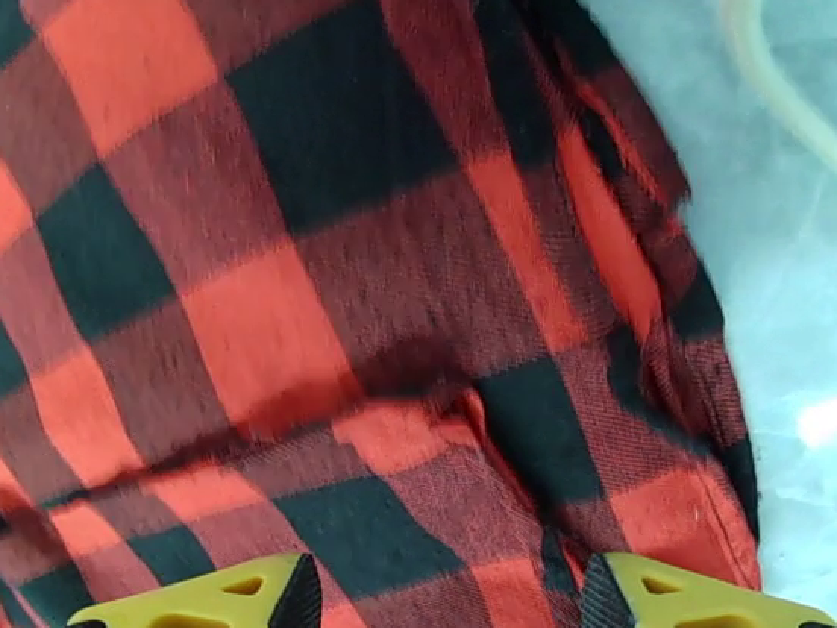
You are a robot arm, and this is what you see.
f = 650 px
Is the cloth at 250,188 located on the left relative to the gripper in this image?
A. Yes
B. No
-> A. Yes
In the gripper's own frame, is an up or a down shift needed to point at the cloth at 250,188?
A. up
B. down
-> A. up
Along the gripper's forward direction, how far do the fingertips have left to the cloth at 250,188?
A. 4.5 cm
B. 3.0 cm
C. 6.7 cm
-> C. 6.7 cm
